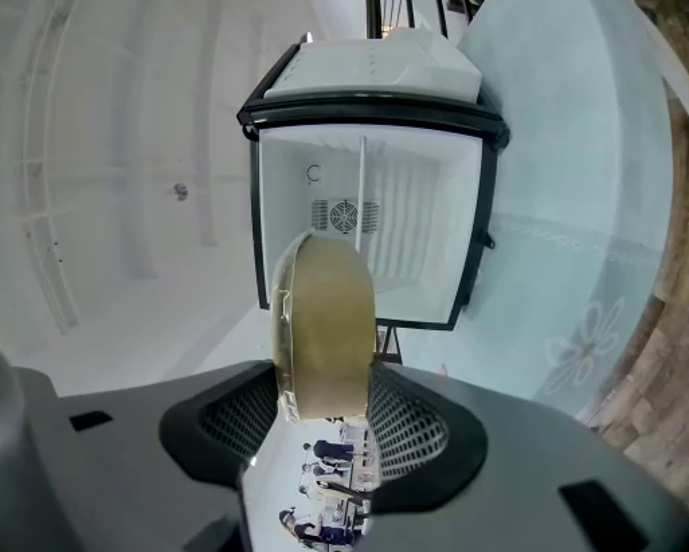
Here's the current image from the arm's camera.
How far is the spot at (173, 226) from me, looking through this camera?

65.7 in

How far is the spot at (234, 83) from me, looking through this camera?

89.0 in

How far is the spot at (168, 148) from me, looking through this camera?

60.3 in

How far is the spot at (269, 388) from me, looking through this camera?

3.8 in

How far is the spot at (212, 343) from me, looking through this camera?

55.7 in

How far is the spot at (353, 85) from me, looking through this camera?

9.3 in

